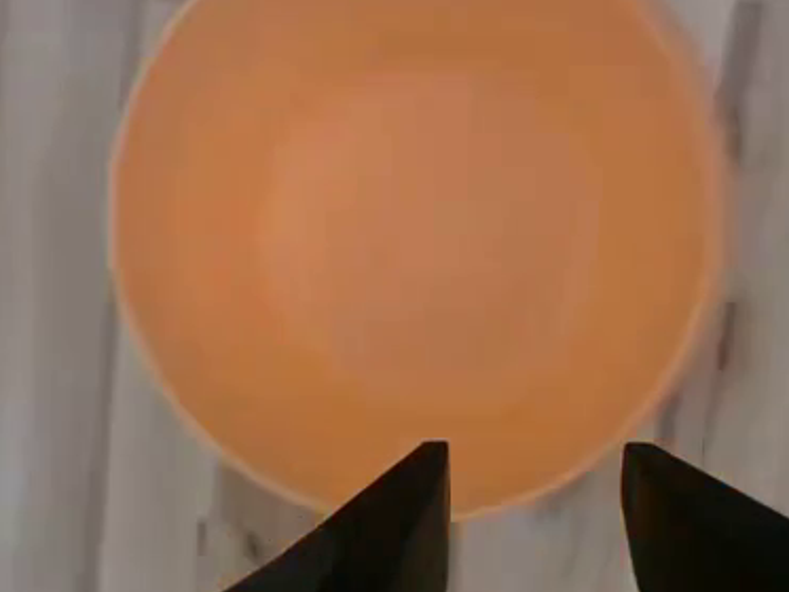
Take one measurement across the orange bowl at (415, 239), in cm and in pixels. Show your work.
Real size: about 17.5 cm
Edge pixels: (115, 242), (724, 242)
Apparent size = 724 - 115 = 609 px
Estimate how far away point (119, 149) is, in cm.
18.9
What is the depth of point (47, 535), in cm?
30.4
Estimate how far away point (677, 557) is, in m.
0.084
